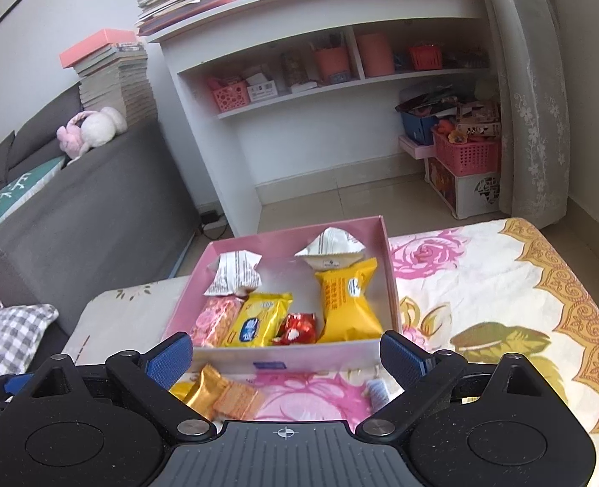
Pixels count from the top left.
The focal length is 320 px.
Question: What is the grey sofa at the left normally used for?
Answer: It is used for sitting or lounging on.

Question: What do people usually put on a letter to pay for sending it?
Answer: A postage stamp

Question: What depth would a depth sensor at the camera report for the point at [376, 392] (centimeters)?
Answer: It's roughly 24.1 centimetres from the lens.

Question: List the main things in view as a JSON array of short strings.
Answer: ["open box", "snack packets", "flowered cloth", "sofa", "plush toy", "checked pillow", "stack of books or papers", "white shelf unit", "baskets", "curtain", "black gripper"]

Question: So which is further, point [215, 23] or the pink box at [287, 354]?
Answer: point [215, 23]

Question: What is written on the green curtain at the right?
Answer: The curtain is grey, with a pale pattern.

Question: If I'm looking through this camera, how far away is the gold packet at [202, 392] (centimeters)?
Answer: Roughly 27.3 centimetres from the viewpoint.

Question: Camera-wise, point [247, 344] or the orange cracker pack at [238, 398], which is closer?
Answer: The orange cracker pack at [238, 398] is closer to the camera.

